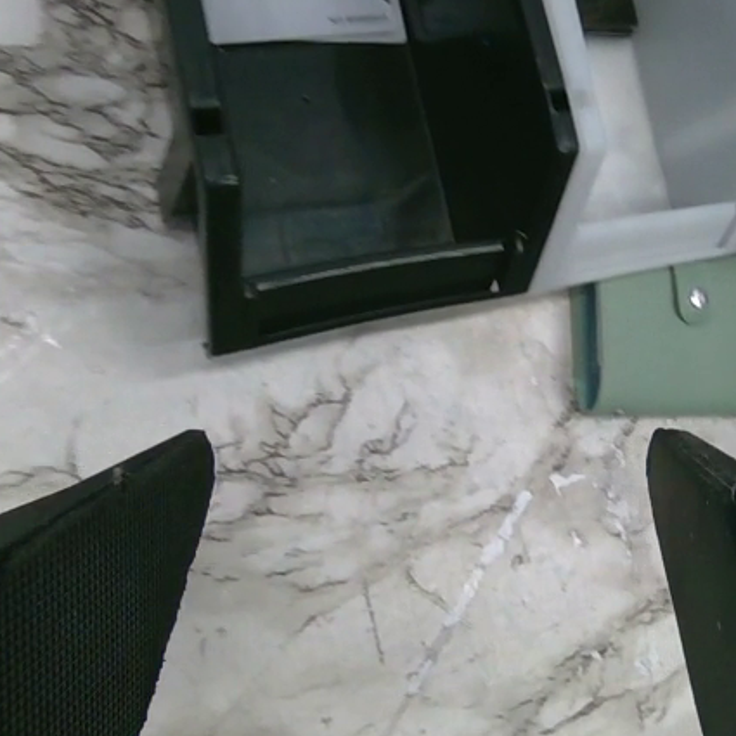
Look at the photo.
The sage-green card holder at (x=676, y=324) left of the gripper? No.
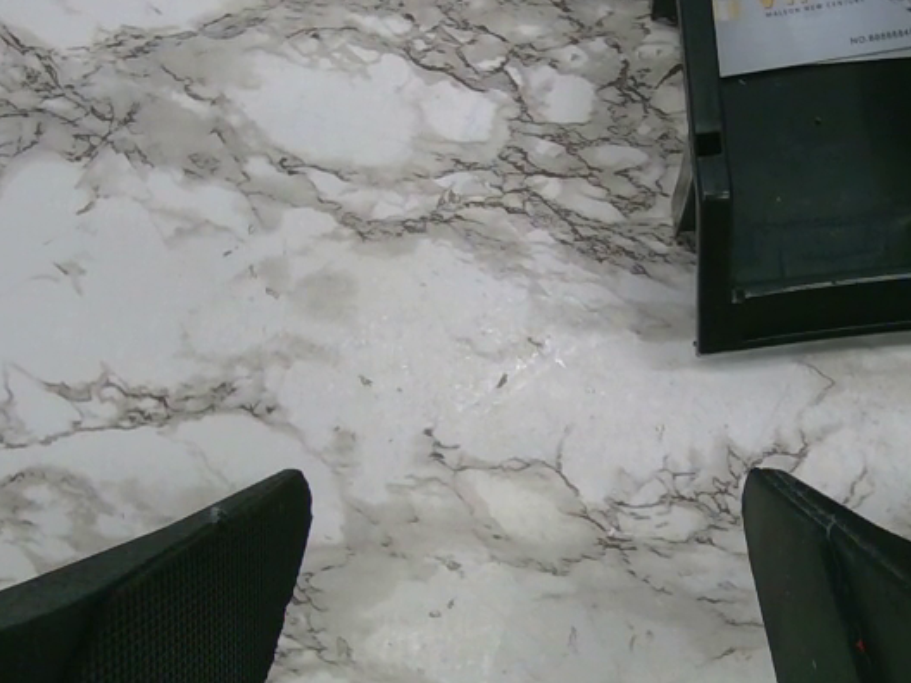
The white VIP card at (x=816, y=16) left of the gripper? No.
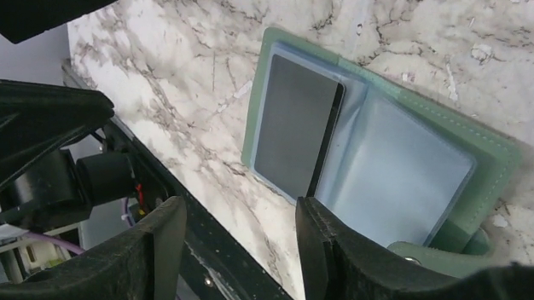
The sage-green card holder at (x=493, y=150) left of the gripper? No.
